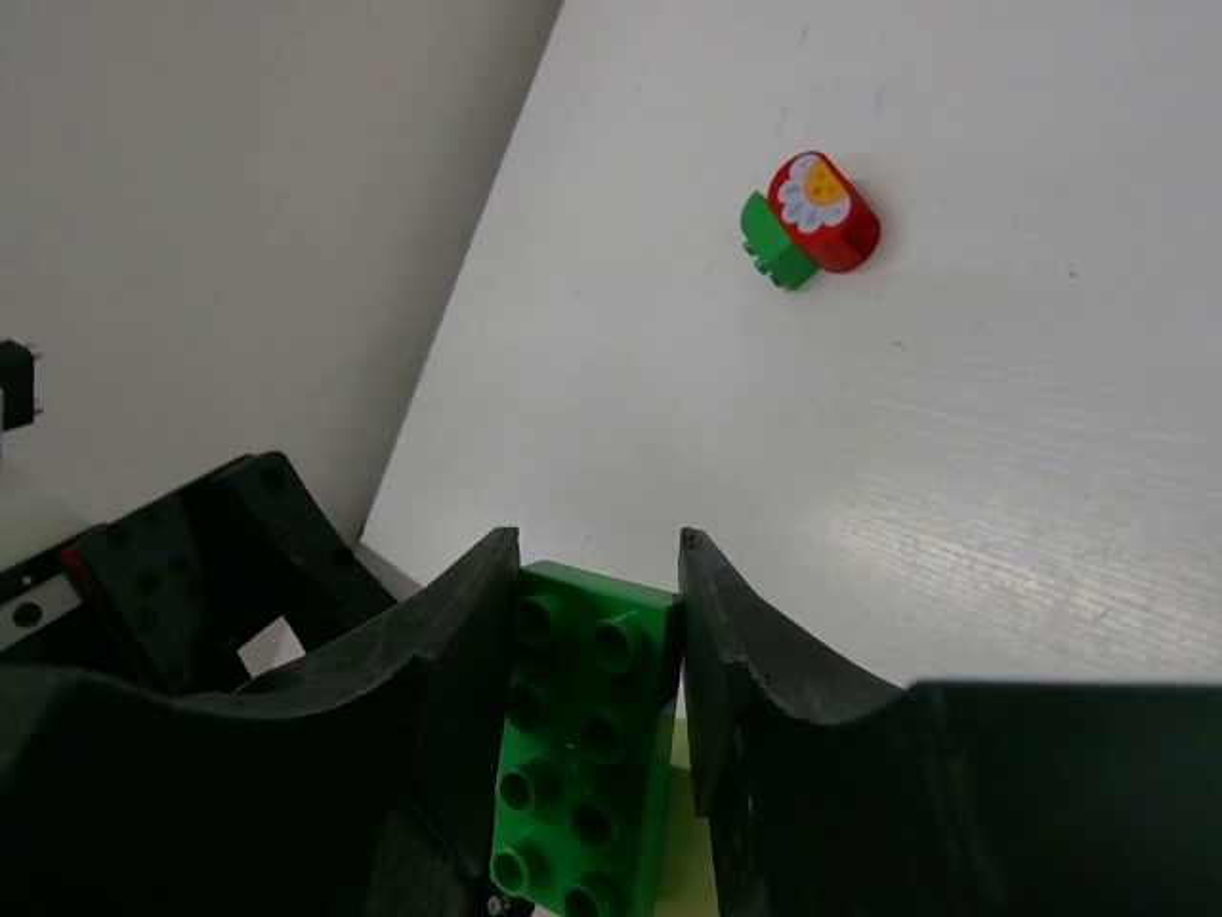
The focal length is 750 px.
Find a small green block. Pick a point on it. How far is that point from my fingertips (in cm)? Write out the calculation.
Where the fingertips would meet: at (598, 549), depth ≈ 14.9 cm
Small green block: at (778, 258), depth ≈ 39.3 cm
Forward = object depth - fingertip depth = 39.3 - 14.9 = 24.4 cm
Right of the fingertips ≈ 8.5 cm
Down from the fingertips ≈ -12.1 cm
Total distance = √(forward² + right² + down²) = √(24.4² + 8.5² + (-12.1)²) = 28.5 cm
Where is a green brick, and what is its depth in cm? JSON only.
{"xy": [583, 782], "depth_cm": 12.9}
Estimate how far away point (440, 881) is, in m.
0.087
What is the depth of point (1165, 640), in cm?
26.3
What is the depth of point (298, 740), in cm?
5.0
